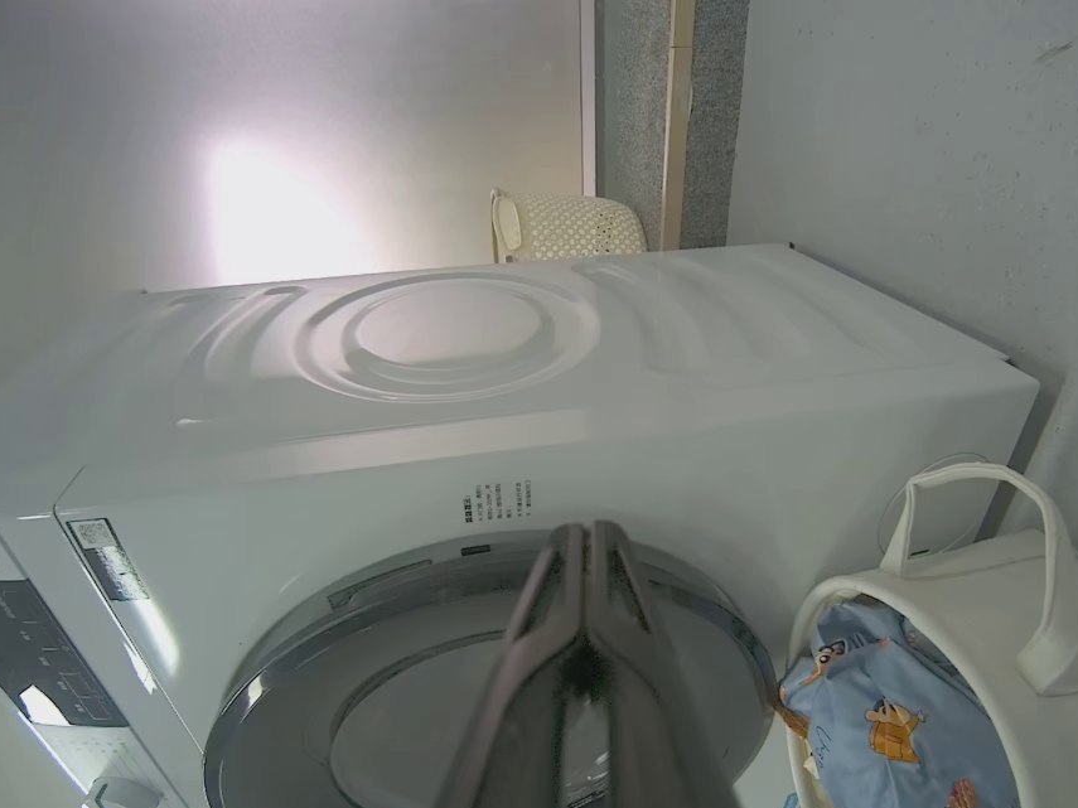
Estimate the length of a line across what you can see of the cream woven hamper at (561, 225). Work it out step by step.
True size ~ 26.1 cm
Endpoints: (492, 225), (641, 225)
Apparent size = 641 - 492 = 149 px
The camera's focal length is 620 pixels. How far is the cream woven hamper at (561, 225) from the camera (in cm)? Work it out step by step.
Depth = focal length * true size / apparent size = 620 * 26.1 / 149 = 108.6 cm
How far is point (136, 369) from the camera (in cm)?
53.3
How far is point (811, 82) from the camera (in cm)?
82.2
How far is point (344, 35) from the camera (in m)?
1.08
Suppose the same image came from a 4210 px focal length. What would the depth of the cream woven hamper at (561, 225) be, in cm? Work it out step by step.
Depth = focal length * true size / apparent size = 4210 * 26.1 / 149 = 737.5 cm
